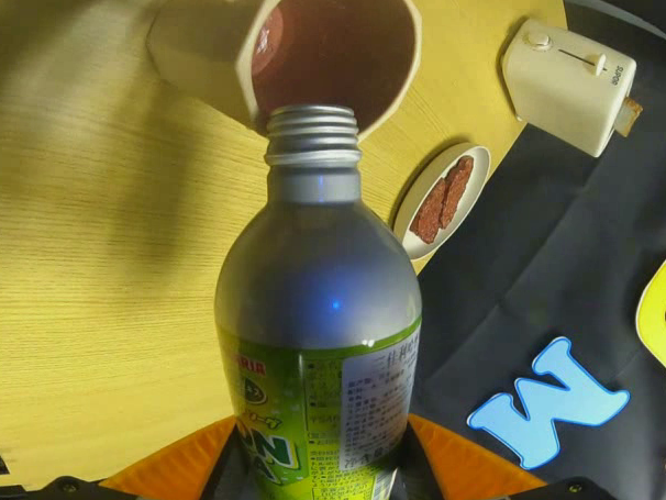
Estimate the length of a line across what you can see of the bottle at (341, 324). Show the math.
Real size ≈ 5.4 cm
Edges: (216, 313), (417, 332)
Size in pixels = sqrt((417 - 216)^2 + (332 - 313)^2) = 202 px
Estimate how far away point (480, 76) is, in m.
0.355
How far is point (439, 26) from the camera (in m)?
0.259
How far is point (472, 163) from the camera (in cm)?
46.8
